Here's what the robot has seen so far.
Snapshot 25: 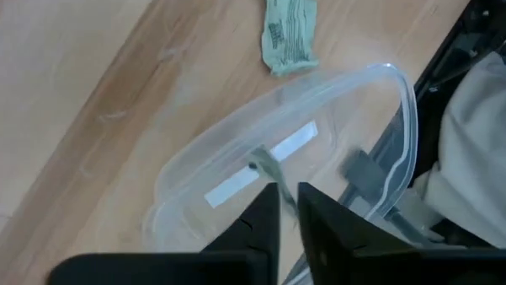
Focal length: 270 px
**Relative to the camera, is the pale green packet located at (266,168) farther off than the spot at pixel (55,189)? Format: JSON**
{"result": true}

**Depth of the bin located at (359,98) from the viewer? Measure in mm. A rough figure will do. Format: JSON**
{"result_mm": 186}

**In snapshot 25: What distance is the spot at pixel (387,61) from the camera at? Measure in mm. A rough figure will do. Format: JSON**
{"result_mm": 188}

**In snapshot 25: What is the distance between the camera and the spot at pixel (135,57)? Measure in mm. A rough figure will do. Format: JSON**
{"result_mm": 111}

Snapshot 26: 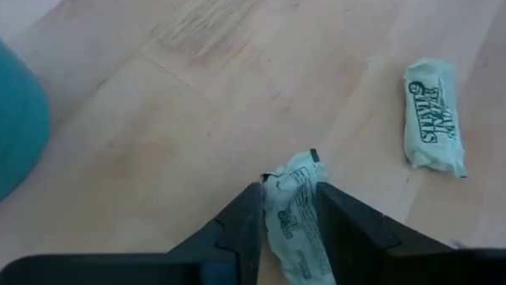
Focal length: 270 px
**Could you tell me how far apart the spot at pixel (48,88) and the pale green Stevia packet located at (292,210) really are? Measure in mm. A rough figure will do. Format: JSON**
{"result_mm": 106}

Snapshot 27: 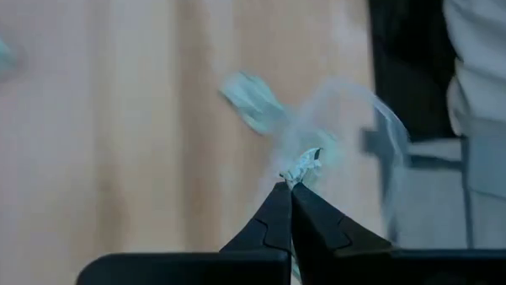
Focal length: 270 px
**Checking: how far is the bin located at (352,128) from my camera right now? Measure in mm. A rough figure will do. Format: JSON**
{"result_mm": 239}

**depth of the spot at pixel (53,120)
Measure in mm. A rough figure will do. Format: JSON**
{"result_mm": 154}

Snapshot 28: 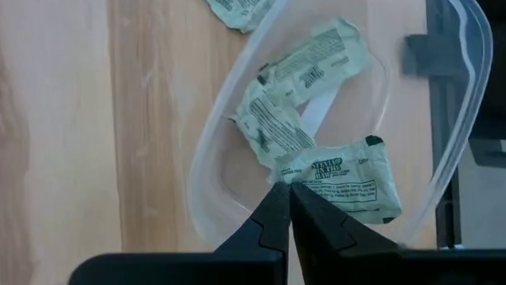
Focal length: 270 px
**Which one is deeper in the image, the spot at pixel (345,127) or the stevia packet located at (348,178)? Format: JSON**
{"result": "spot at pixel (345,127)"}

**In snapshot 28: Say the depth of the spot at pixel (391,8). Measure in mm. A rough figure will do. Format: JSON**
{"result_mm": 160}

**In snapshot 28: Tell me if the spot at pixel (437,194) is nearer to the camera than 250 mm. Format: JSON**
{"result": true}

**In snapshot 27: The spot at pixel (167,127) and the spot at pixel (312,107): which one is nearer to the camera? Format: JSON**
{"result": "spot at pixel (167,127)"}

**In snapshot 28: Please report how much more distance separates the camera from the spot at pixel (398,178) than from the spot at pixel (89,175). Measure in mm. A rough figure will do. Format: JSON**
{"result_mm": 37}

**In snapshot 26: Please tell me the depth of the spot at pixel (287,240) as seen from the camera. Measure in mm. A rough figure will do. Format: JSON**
{"result_mm": 92}

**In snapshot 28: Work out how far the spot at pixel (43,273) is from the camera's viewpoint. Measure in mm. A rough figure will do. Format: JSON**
{"result_mm": 118}

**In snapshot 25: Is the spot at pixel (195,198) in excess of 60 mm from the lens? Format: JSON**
{"result": true}

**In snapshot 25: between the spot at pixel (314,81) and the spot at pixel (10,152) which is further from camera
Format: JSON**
{"result": "spot at pixel (314,81)"}

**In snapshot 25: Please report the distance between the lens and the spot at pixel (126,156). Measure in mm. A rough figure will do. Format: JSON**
{"result_mm": 122}

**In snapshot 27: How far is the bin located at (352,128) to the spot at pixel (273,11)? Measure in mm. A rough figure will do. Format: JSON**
{"result_mm": 119}

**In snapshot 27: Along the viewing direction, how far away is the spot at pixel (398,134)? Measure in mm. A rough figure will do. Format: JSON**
{"result_mm": 256}

